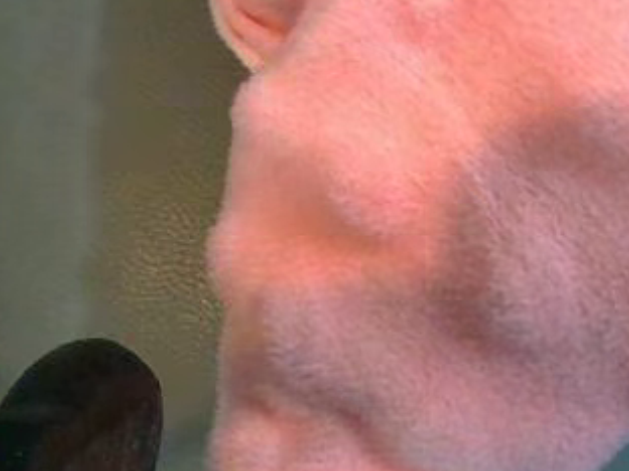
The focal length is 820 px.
the point at (99, 145) to the point at (144, 381) dist (cm):
12.9
distance from camera to the point at (248, 377) (cm):
9.3
range the point at (37, 234) to the point at (41, 250) (cm):
0.4
the point at (406, 153) camera distance (cm):
7.9
farther item, the point at (41, 250) vs the point at (144, 381):
point at (41, 250)
the point at (37, 234) distance to camera (cm):
21.1
nearer the camera, the point at (99, 145) or the point at (627, 393):
point at (627, 393)
direct distance the point at (627, 393)–the point at (248, 377) (cm):
4.1
